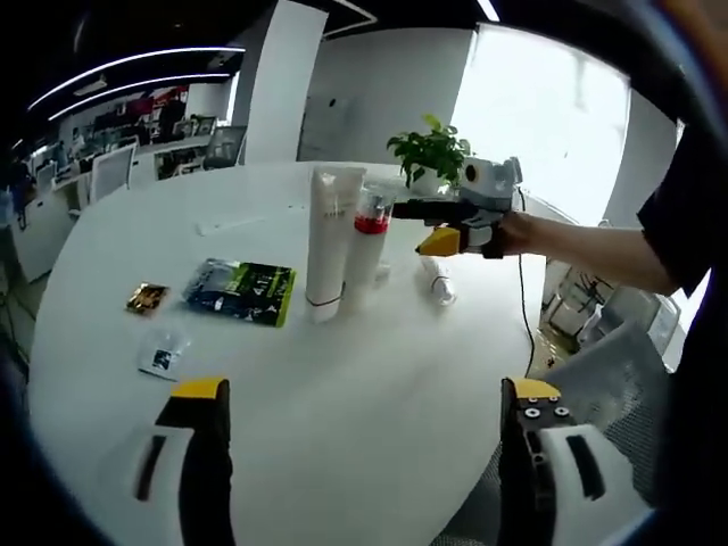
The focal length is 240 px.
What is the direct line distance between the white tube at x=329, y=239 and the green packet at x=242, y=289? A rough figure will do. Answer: Looks like 16 cm.
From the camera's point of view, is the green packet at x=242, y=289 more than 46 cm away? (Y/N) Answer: N
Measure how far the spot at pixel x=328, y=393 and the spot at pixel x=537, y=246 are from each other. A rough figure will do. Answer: 32 cm
